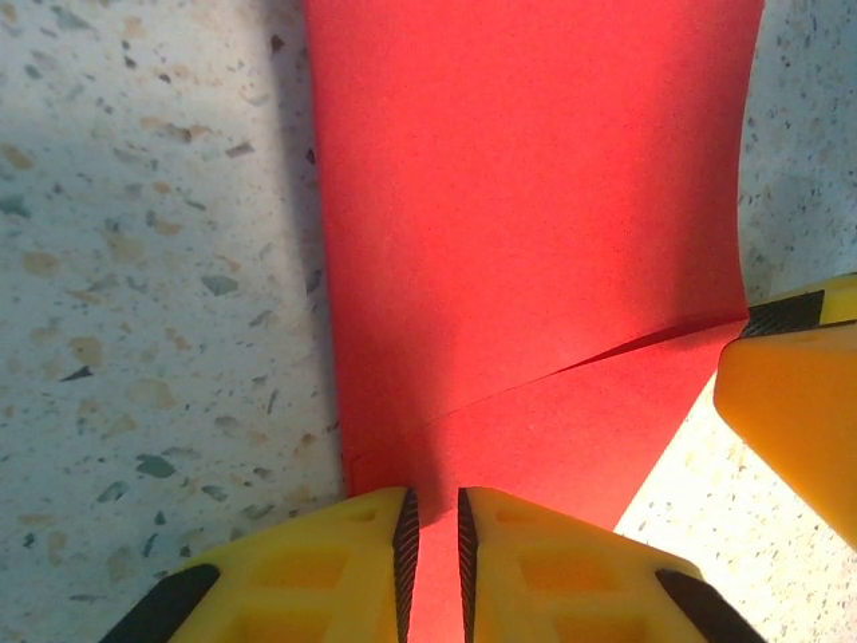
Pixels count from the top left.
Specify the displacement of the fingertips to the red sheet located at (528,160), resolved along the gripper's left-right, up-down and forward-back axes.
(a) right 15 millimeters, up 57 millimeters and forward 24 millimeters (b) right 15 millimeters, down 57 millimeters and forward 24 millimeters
a
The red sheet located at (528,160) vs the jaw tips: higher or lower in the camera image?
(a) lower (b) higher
b
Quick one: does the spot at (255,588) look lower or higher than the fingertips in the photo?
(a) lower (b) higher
a
